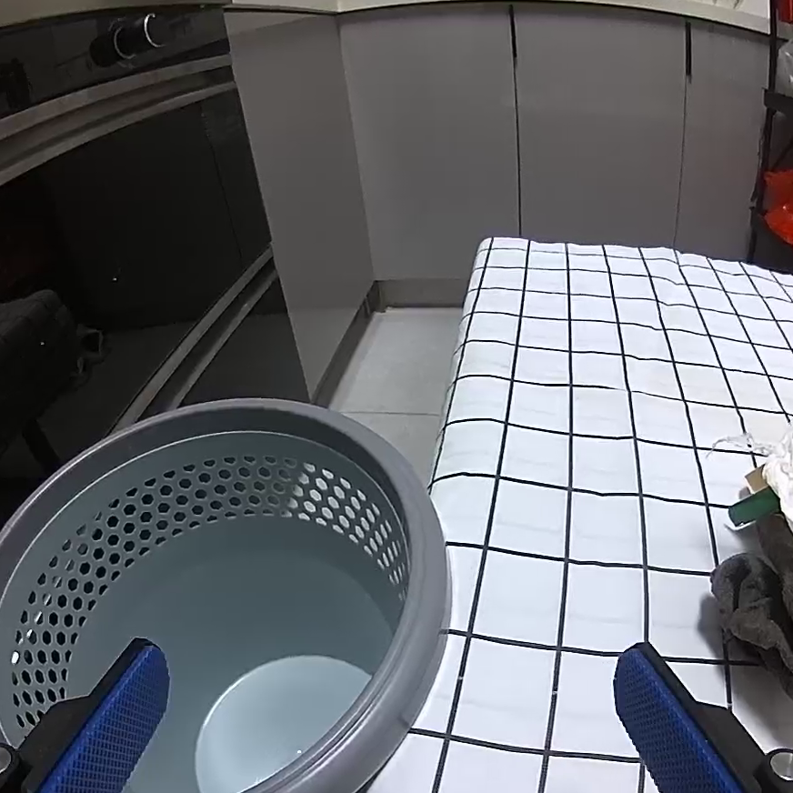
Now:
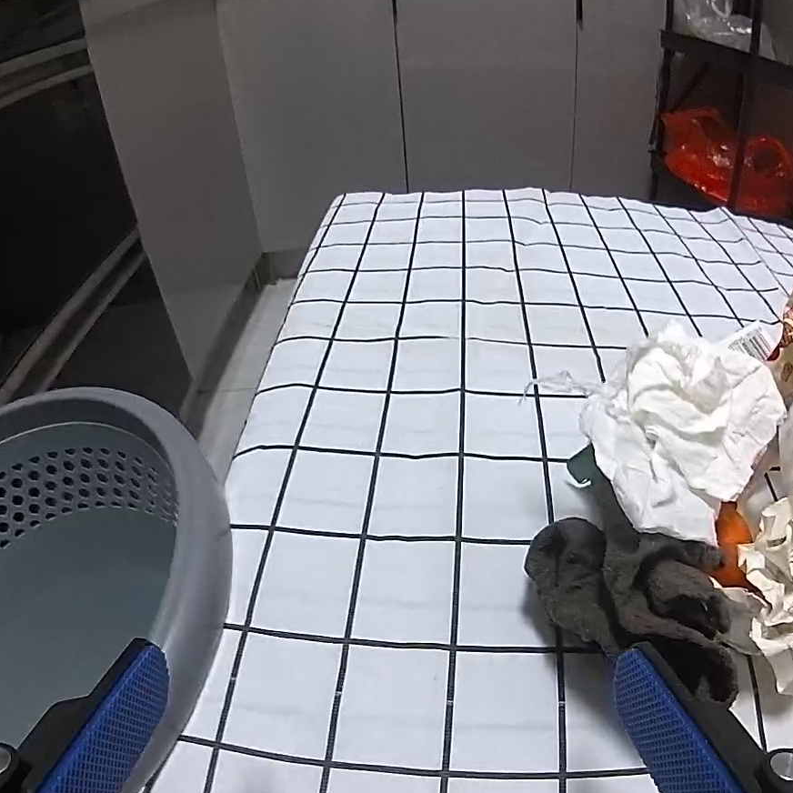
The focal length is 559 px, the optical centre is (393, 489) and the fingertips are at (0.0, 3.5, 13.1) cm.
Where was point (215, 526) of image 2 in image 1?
[442, 541]
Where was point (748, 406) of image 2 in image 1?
out of view
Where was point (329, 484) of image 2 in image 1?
[531, 512]
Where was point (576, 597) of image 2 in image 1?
[754, 616]
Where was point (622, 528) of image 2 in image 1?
out of view
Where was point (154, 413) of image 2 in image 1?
[360, 430]
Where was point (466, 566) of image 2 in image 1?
[653, 590]
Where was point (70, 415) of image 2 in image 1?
[259, 424]
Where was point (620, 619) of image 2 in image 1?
out of view
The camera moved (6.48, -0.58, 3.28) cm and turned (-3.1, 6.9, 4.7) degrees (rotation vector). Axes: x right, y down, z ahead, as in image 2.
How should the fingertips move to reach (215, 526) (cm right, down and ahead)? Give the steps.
Match in image 1: (442, 541)
Lens distortion: small
Without the rotation = (442, 541) rotated by (3.1, -6.9, -4.7) degrees = (377, 509)
Shift in x = 377 − 215 = 162 px
Pixels from centre = 377 − 393 = -16 px
Depth = (focal length × move right − pixels from centre × move ahead) / shift = (559 × 6.48 − (-16) × 3.28) / 162 = (3622.32 − (-52.48)) / 162 = 3674.8 / 162 = 22.7 cm
Right of the camera ≈ -7.5 cm
Down from the camera ≈ 1.6 cm
From the fingertips = (right, down, depth) − fingertips = (-7.5, 1.6, 22.7) − (0.0, 3.5, 13.1) = (-7.5, -1.9, 9.6) cm
Would closing now pinch that exact spot? no
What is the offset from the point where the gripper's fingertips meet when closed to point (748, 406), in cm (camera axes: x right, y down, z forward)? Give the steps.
Match in image 1: out of view, so can't triangulate
Estimated depth ≈ 18.8 cm
Right of the camera ≈ 14.1 cm
Down from the camera ≈ -3.3 cm
From the fingertips = (right, down, depth) − fingertips = (14.1, -3.3, 18.8) − (0.0, 3.5, 13.1) = (14.1, -6.8, 5.7) cm
Would closing now pinch that exact spot? no
